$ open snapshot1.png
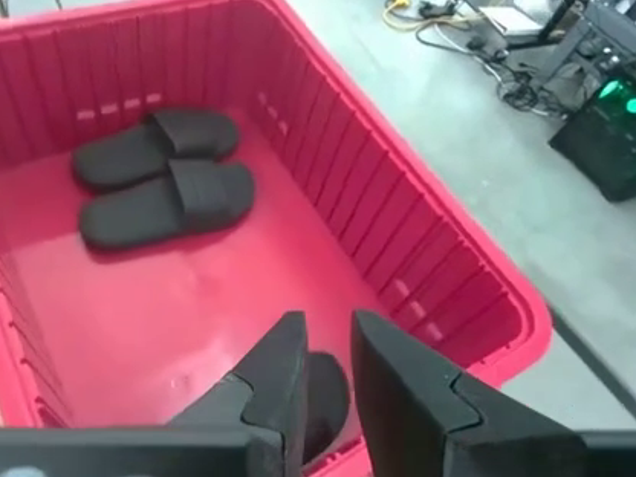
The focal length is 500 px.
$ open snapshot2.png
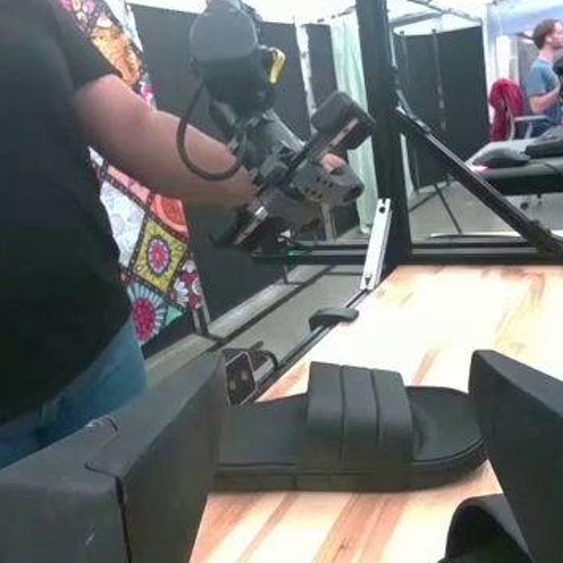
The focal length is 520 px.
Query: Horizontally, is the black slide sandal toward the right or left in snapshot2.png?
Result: Right.
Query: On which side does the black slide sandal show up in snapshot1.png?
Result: Left.
